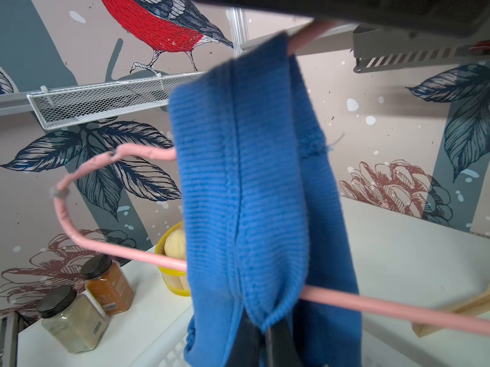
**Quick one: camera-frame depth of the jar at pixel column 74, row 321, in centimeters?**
31.7 cm

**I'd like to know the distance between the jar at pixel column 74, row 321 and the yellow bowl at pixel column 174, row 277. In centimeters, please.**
14.8 cm

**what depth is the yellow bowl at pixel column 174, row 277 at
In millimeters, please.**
390 mm

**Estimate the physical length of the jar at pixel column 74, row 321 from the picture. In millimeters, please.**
111 mm

